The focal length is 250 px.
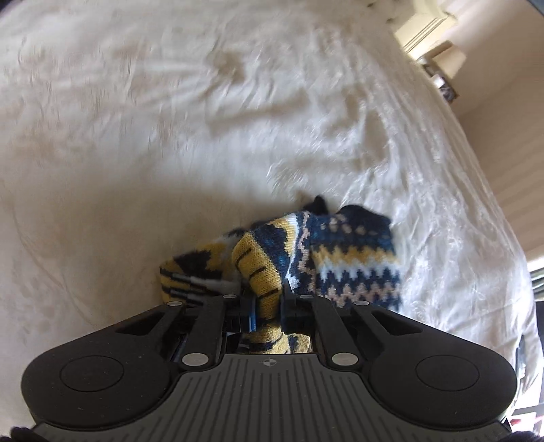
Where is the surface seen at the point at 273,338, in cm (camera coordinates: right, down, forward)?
(0.2, 6.0, 12.9)

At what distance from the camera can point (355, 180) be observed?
1.010 ft

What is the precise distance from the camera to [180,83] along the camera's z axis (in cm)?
22.9

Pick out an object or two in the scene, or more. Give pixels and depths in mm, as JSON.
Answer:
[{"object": "cream bedspread", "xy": [169, 135], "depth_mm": 202}]

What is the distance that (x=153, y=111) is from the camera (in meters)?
0.202

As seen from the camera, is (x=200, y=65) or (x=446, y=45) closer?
(x=200, y=65)

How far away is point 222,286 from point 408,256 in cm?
27.8

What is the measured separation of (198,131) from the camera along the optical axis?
218mm

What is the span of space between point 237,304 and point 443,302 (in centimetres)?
38.5

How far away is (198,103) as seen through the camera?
0.230 meters

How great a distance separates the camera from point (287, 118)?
288 mm

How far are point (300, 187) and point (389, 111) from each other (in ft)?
1.312

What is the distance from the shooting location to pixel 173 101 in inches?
8.52

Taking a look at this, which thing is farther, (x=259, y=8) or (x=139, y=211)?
(x=259, y=8)

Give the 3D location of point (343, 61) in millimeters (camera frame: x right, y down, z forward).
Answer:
(171, -383, 480)

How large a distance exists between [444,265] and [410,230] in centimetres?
11.1

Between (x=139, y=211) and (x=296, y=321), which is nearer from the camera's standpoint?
(x=296, y=321)

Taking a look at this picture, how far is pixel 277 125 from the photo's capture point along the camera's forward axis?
0.273m
